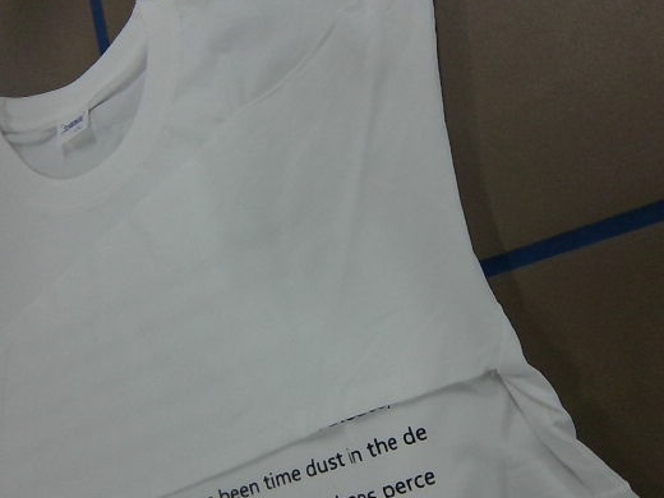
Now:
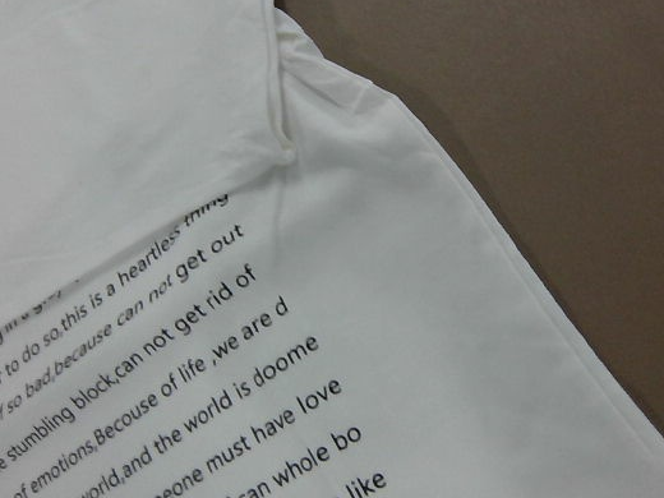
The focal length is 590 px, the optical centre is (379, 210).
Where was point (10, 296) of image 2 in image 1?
out of view
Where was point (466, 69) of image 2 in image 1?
out of view
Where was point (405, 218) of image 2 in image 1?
out of view
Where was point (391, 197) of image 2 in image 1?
out of view
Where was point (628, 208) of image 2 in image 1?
out of view
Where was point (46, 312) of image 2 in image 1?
out of view
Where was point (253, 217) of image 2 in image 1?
out of view
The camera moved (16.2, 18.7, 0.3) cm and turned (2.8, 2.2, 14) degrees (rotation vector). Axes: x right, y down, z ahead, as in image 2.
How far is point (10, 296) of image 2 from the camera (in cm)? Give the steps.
Match in image 1: out of view, so can't triangulate
Depth by eye ≈ 32.9 cm
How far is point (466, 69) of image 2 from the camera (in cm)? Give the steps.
Match in image 1: out of view, so can't triangulate
Depth by eye ≈ 25.8 cm
